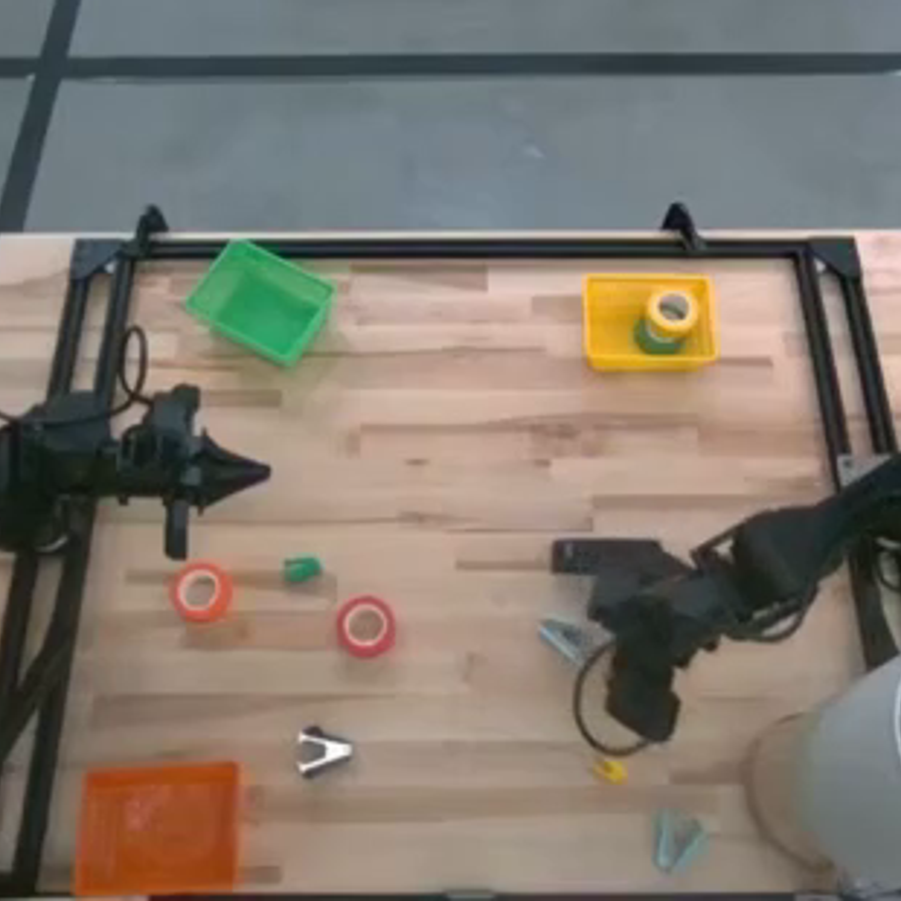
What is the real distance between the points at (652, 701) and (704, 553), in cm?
14.7
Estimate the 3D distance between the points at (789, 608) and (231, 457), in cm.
54.2
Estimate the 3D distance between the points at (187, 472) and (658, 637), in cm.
46.8
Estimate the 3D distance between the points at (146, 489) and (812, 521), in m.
0.60
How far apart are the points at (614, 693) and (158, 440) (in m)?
0.47
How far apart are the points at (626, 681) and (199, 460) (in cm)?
46.6
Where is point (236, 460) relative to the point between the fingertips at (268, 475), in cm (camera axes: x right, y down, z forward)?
-3.0, -1.6, -1.2
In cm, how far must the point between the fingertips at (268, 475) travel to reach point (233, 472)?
3.9
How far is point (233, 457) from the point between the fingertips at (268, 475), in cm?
4.0
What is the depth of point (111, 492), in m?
0.90
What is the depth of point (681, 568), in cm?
91.7
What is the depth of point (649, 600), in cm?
73.6
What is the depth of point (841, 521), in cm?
71.0
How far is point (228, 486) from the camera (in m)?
0.94
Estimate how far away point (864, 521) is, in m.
0.70
